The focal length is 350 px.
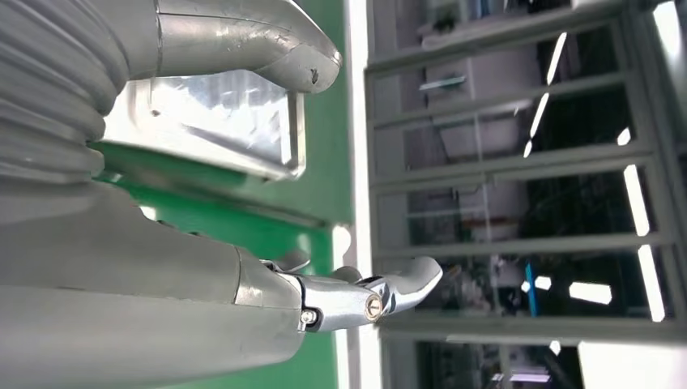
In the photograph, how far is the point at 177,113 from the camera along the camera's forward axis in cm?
28.3

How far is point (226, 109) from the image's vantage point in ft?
1.110

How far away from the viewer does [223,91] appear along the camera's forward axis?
336 mm

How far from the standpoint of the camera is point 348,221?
81.4cm

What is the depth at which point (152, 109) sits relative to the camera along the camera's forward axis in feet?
0.864
